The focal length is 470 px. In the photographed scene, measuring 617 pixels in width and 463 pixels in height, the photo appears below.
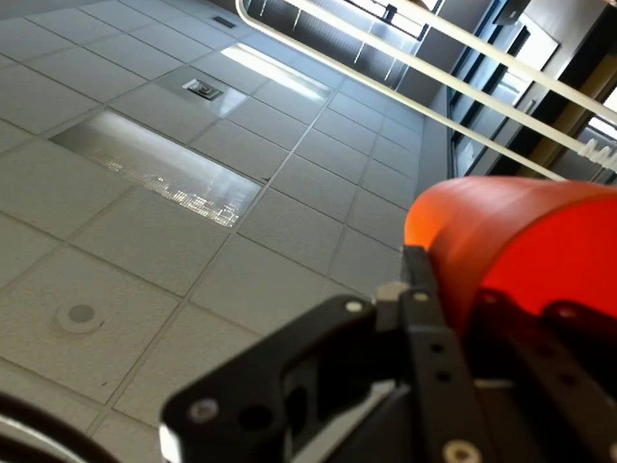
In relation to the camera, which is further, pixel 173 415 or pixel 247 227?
pixel 247 227

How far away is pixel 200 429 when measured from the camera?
0.082 m

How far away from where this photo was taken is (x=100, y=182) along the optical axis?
2.612 metres

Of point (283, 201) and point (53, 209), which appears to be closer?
point (53, 209)

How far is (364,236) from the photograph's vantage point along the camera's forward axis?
10.911 feet

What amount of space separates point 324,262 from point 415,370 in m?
2.848

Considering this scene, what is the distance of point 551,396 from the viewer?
8.1 cm

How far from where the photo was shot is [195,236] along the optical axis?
2.614 metres

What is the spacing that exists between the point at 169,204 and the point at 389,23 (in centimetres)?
391.8

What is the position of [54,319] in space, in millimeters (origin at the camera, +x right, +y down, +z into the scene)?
(-1023, 355, 1966)

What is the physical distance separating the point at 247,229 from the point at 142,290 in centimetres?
79.4

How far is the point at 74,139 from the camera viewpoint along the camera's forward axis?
277.2cm

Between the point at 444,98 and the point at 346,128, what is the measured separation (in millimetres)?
1832

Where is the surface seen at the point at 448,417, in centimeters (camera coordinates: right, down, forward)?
(2.3, 3.0, 7.5)

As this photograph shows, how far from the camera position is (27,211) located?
7.491 ft

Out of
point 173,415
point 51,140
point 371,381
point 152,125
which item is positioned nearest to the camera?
point 173,415

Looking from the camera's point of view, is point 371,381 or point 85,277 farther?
point 85,277

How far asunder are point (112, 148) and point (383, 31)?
149.93 inches

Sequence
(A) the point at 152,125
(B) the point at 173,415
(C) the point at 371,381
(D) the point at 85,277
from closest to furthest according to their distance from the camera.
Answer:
(B) the point at 173,415 < (C) the point at 371,381 < (D) the point at 85,277 < (A) the point at 152,125

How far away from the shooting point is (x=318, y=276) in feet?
9.210

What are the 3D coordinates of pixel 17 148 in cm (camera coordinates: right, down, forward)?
(-151.0, -42.9, 254.2)

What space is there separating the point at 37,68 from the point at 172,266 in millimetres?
1754

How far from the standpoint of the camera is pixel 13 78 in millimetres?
2937
